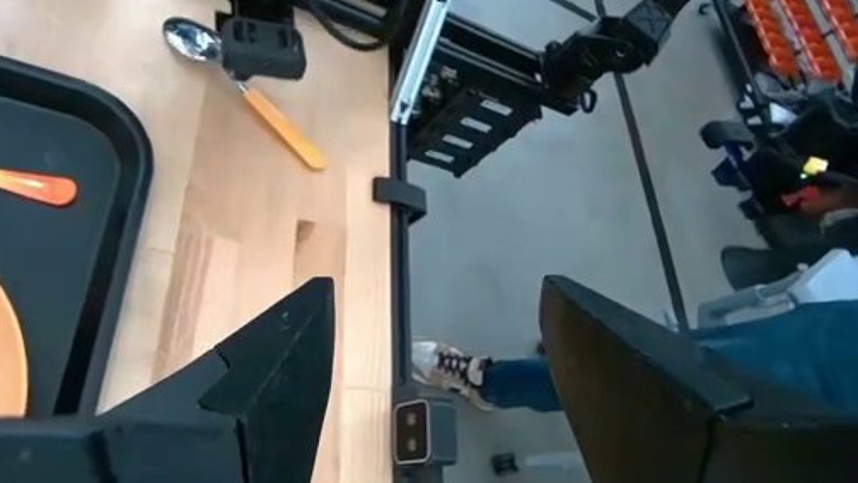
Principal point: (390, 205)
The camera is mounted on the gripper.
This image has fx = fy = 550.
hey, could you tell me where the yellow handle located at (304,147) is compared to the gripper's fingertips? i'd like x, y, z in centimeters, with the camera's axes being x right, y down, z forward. (-8.9, -7.2, 39.8)
